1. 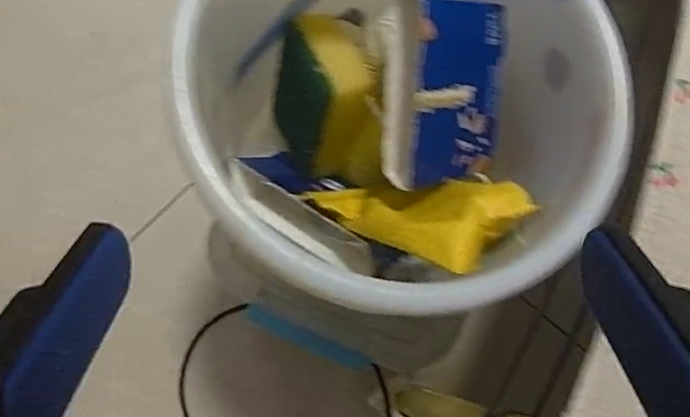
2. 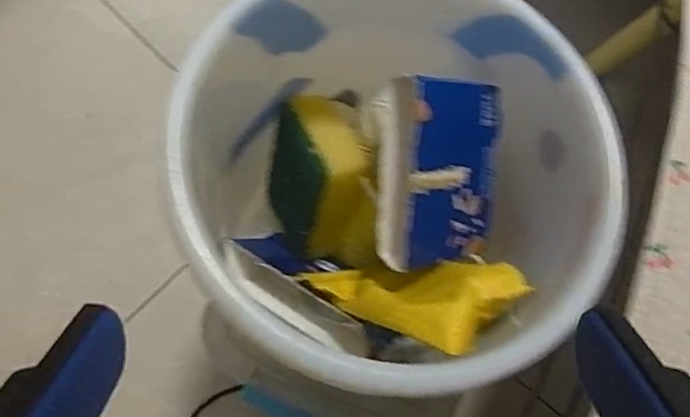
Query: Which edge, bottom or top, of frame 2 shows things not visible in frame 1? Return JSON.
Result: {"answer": "top"}
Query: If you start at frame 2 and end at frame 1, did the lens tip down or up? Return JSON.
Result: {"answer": "down"}
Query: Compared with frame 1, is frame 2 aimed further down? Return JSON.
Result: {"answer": "no"}
